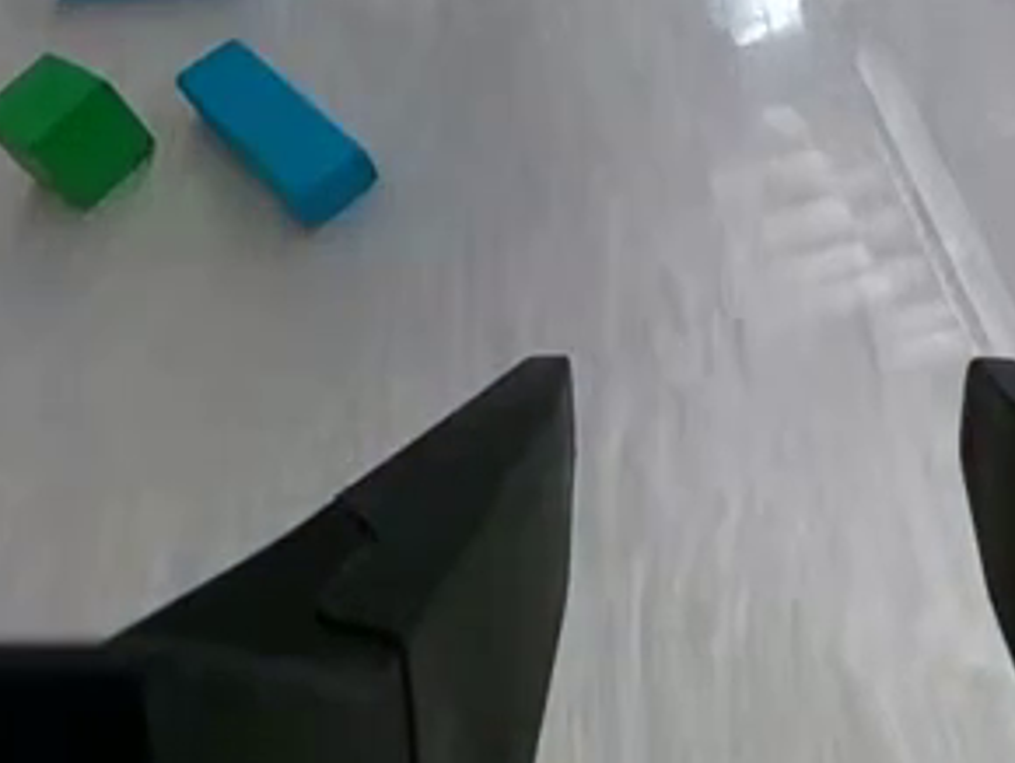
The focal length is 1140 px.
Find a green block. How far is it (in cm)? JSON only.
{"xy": [57, 117], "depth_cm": 32.4}
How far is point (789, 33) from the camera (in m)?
0.336
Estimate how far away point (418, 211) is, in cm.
32.1
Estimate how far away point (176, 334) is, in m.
0.311
